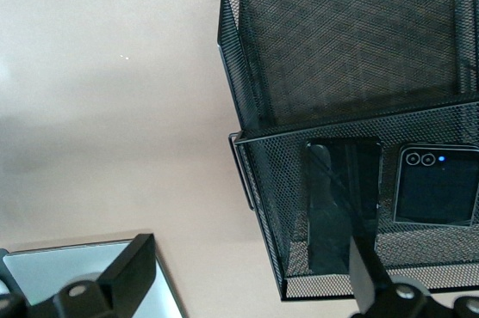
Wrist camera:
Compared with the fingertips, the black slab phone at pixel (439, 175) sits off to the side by 0.16 m right.
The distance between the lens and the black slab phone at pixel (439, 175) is 0.30 m.
